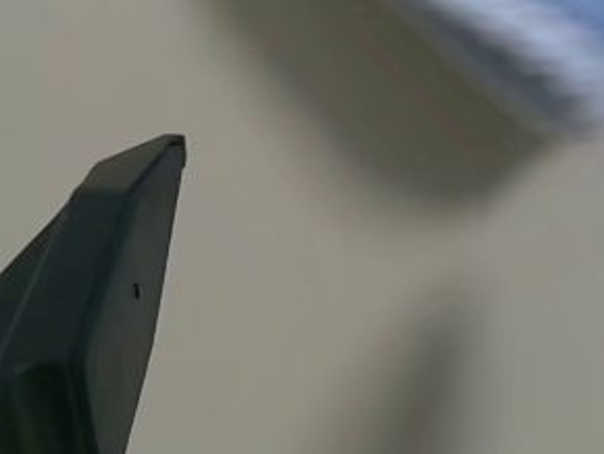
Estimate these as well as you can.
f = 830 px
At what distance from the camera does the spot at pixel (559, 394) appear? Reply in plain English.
6.3 inches from the camera.

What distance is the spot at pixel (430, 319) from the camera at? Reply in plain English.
Estimated at 6.5 inches.

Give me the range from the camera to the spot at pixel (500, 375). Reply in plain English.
Looks like 6.4 inches.

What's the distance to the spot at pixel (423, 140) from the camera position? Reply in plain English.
That's 6.5 inches.

